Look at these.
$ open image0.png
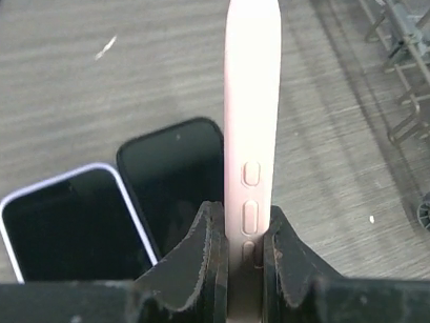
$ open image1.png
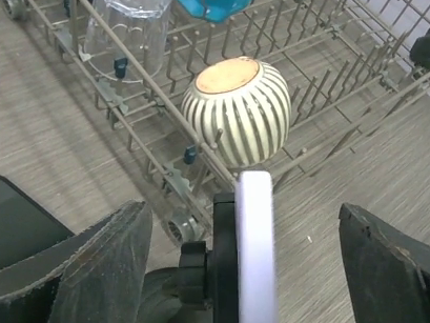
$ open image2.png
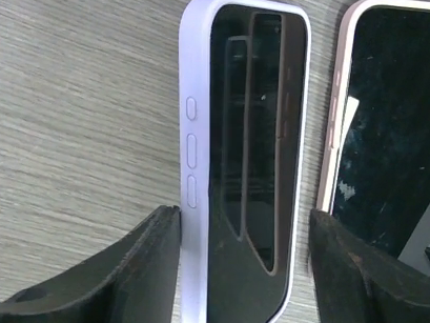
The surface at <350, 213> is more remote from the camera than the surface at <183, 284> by 0.04 m.
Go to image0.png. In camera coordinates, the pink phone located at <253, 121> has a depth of 0.09 m.
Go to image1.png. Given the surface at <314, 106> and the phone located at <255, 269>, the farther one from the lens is the surface at <314, 106>.
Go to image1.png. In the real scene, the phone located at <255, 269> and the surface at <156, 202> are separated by 0.30 m, point to point.
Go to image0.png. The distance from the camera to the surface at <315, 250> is 0.29 m.
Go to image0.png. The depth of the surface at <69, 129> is 0.29 m.
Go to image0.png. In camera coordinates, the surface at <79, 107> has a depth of 0.30 m.
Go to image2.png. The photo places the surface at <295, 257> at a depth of 0.22 m.
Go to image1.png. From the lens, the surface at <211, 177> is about 0.41 m away.
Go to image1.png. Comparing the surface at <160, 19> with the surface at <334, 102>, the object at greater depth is the surface at <334, 102>.
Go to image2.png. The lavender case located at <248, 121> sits 0.16 m from the camera.
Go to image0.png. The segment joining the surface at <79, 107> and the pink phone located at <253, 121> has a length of 0.23 m.
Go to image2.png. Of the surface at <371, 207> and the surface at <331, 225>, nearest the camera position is the surface at <331, 225>.
